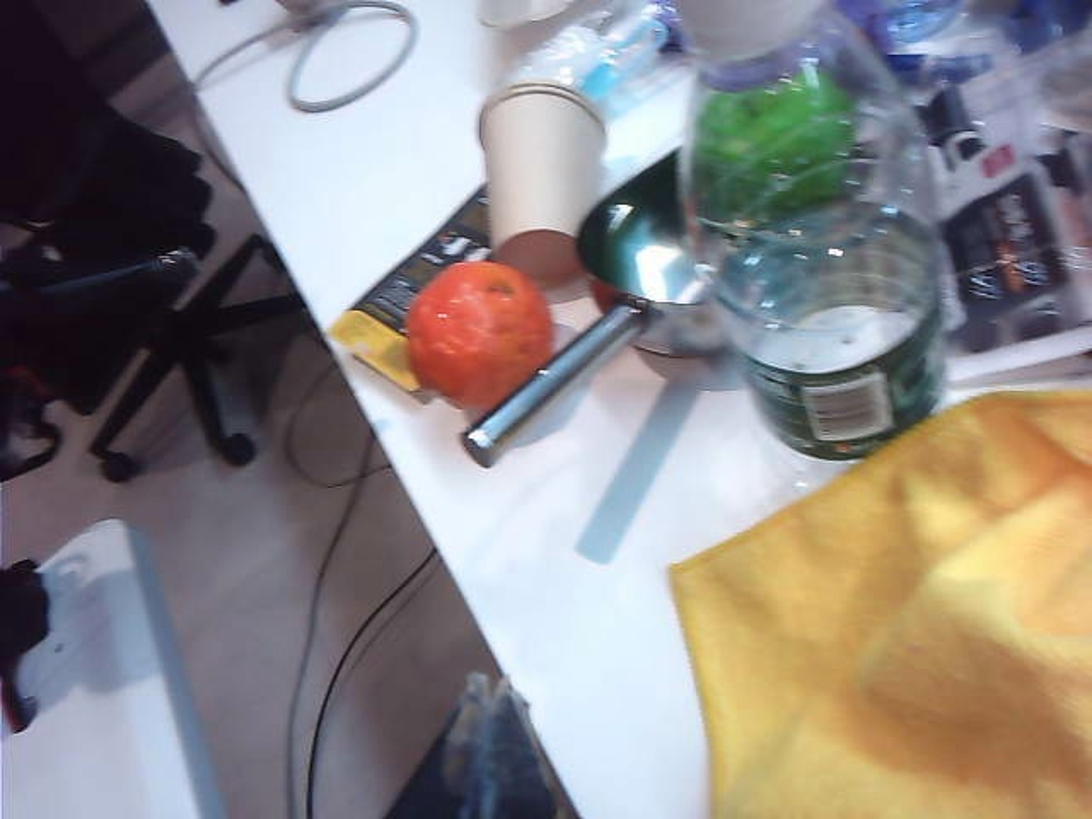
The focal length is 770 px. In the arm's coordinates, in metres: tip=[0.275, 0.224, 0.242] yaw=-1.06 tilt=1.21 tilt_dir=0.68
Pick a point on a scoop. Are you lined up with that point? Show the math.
Scoop: pixel (635, 275)
Going straight down, the gripper lands: below the image
Offset right in the image ≈ -0.036 m
Offset up in the image ≈ 0.259 m
Image right, in the arm's axes = (cos(yaw), sin(yaw)) = (cos(-1.06), sin(-1.06)) = (0.489, -0.872)
Image up, in the arm's axes = (-sin(yaw), cos(yaw)) = (0.872, 0.489)
Move = offset right × image right + offset up × image up = -0.036 × (0.489, -0.872) + 0.259 × (0.872, 0.489) = (0.208, 0.158) m
Goal = tip + move = (0.275, 0.224) + (0.208, 0.158) = (0.483, 0.382) m
Distance to move = √(0.208² + 0.158²) = 0.261 m
Lined up (within 0.02 m)? 0.261 ≥ 0.02, so no
